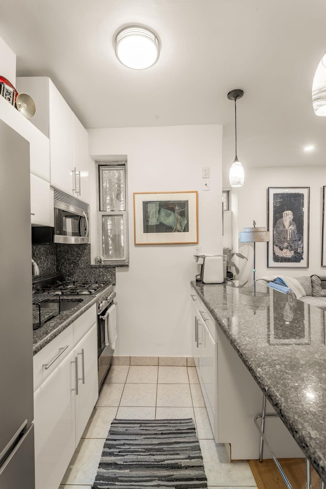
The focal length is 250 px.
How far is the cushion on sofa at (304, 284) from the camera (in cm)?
416.4
